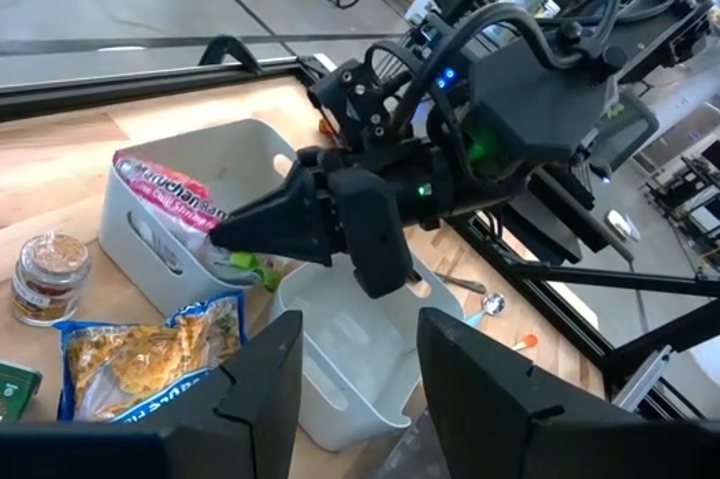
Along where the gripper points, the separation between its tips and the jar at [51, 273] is 14.3 cm.
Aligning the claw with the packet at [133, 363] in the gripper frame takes 11.7 cm to the left and 9.0 cm down.
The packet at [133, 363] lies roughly 18.8 cm from the fingertips.
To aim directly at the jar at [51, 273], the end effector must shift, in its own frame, down.
